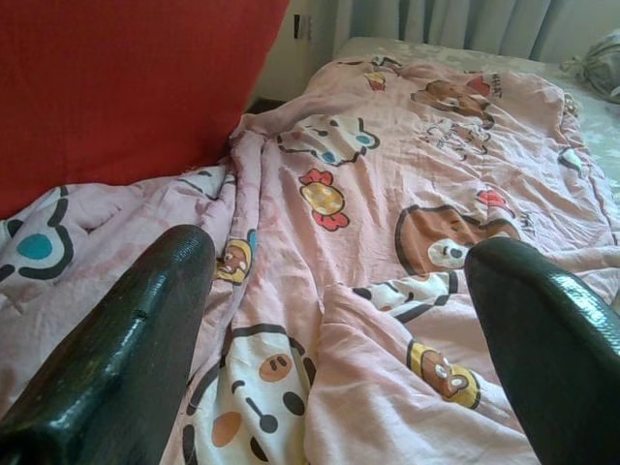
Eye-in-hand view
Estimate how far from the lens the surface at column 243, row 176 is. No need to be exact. ~23 in
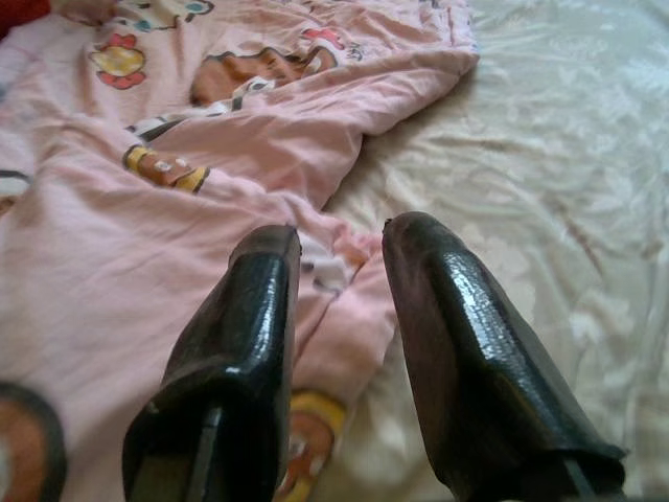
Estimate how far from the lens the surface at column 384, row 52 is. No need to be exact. ~22 in
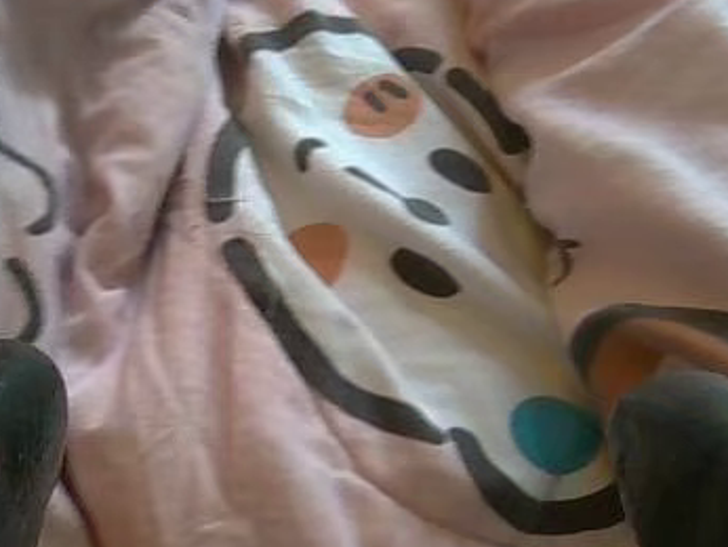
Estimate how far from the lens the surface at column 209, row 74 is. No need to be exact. ~12 in
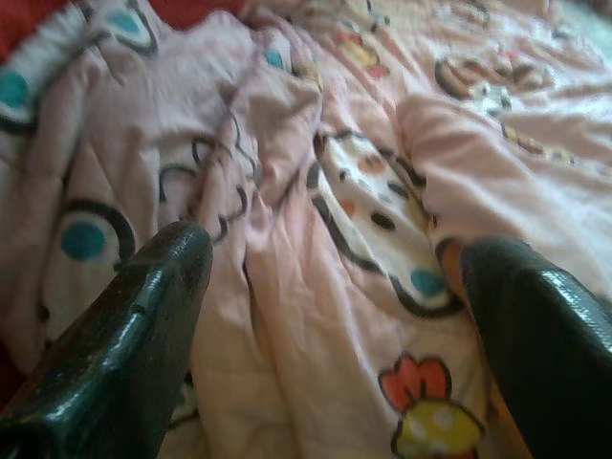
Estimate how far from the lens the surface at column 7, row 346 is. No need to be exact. ~12 in
